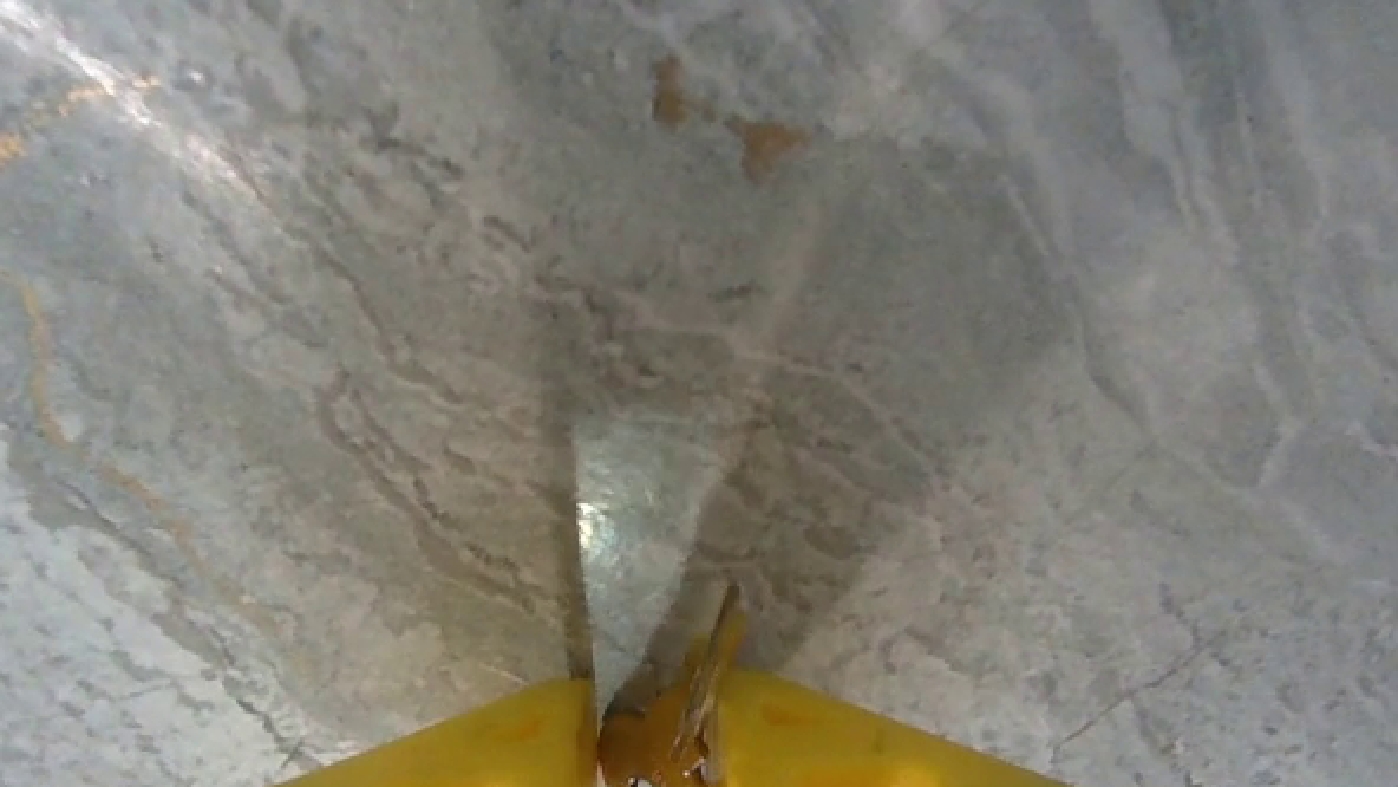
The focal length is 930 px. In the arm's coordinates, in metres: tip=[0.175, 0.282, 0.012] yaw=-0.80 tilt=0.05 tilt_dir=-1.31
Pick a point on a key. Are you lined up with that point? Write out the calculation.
Key: pixel (674, 724)
Where the gripper would land: (656, 719)
Offset right in the image ≈ 0.001 m
Offset up in the image ≈ 0.001 m
Image right, in the arm's axes = (cos(yaw), sin(yaw)) = (cos(-0.80), sin(-0.80)) = (0.697, -0.717)
Image up, in the arm's axes = (-sin(yaw), cos(yaw)) = (0.717, 0.697)
Move = offset right × image right + offset up × image up = 0.001 × (0.697, -0.717) + 0.001 × (0.717, 0.697) = (0.001, 0.000) m
Goal = tip + move = (0.175, 0.282) + (0.001, 0.000) = (0.176, 0.282) m
Distance to move = √(0.001² + 0.000²) = 0.001 m
Lined up (within 0.02 m)? 0.001 < 0.02, so yes
